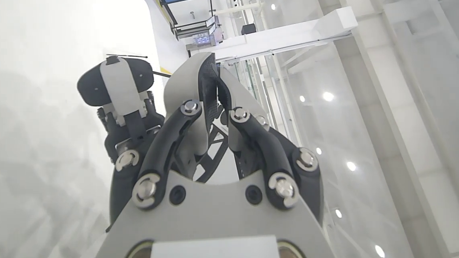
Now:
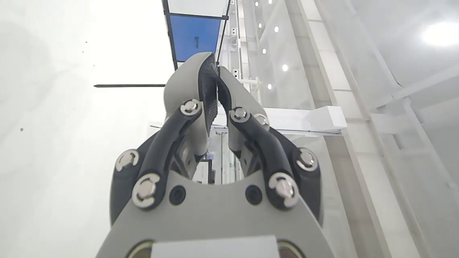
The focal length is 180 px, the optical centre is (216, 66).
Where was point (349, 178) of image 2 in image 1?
[361, 73]
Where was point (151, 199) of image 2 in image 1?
on the gripper
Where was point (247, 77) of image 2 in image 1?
[247, 1]
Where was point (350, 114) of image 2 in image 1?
[361, 11]
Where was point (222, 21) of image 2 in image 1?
out of view
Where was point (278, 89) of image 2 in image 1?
[283, 6]
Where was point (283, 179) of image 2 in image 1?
on the gripper
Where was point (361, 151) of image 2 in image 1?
[373, 45]
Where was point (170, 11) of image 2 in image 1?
out of view
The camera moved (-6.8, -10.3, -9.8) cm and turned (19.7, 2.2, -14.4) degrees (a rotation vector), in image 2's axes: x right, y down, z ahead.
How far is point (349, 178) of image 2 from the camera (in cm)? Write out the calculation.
Same point in image 1: (361, 73)
Lens distortion: small
With the camera's turn undone = (361, 73) rotated by (-19.7, -2.2, 14.4) degrees = (351, 176)
Parallax in x = 351 - 349 = 2 px, too small to triangulate
Estimated depth ≈ 307.4 cm
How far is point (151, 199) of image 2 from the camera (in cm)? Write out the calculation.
Same point in image 1: it moves with the camera, so can't triangulate
Estimated depth ≈ 5.7 cm
